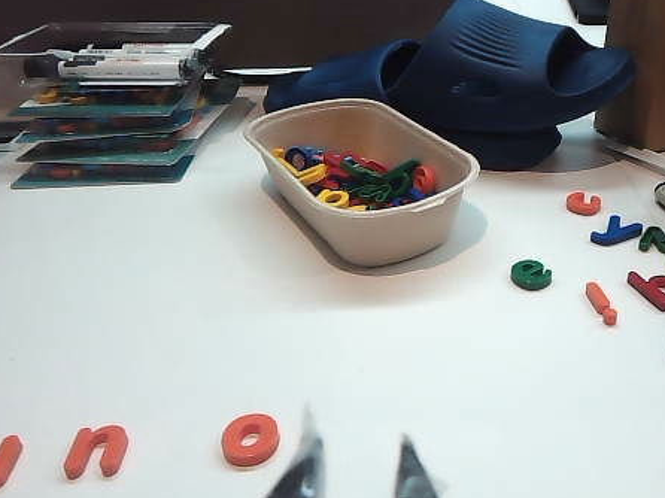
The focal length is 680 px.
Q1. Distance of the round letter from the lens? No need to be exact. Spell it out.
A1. thirty centimetres

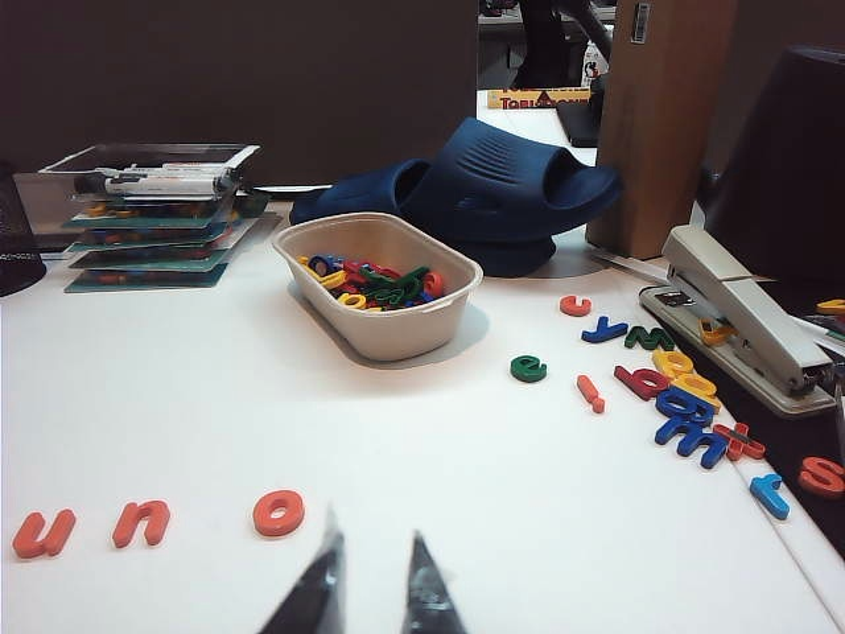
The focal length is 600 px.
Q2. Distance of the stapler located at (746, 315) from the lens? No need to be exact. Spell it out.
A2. thirty-eight centimetres

